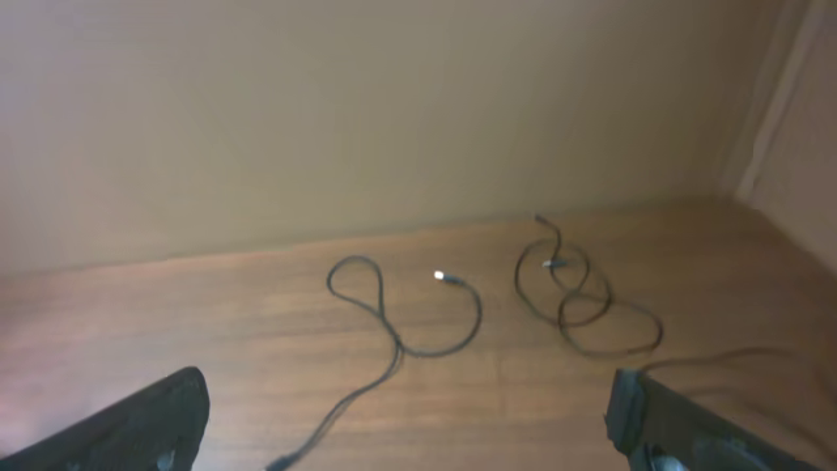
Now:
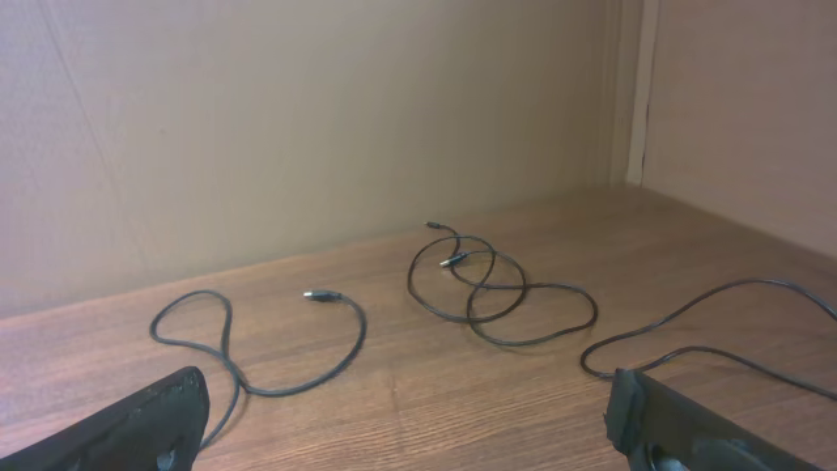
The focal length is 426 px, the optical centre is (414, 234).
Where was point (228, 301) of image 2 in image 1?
[378, 268]
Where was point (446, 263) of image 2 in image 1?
[548, 264]
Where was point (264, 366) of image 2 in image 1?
[411, 331]
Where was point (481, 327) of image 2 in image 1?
[567, 331]
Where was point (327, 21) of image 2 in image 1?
[476, 51]
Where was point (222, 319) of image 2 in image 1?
[376, 285]
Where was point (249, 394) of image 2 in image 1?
[403, 350]
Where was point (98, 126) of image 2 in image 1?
[294, 128]
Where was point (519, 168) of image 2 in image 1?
[627, 177]
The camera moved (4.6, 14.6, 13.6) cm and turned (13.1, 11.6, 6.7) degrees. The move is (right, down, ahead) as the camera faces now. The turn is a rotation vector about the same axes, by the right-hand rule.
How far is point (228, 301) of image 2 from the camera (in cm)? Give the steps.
In image 1: (378, 268)
Lens distortion: small
Without the rotation = (378, 268) rotated by (-13.1, -11.6, -6.7) degrees = (295, 383)
Shift in y = 383 - 301 = 82 px
Pixels from centre = 383 - 234 = 149 px
Depth = (focal length * move down - pixels from centre * move ahead) / shift = (426 * 14.6 - 149 * 13.6) / 82 = (6219.6 - 2026.4) / 82 = 4193.2 / 82 = 51.1 cm
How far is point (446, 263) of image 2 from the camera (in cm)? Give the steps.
In image 1: (548, 264)
Lens distortion: small
Without the rotation = (548, 264) rotated by (-13.1, -11.6, -6.7) degrees = (469, 351)
Shift in y = 351 - 263 = 88 px
Pixels from centre = 351 - 234 = 117 px
Depth = (focal length * move down - pixels from centre * move ahead) / shift = (426 * 14.6 - 117 * 13.6) / 88 = (6219.6 - 1591.2) / 88 = 4628.4 / 88 = 52.6 cm
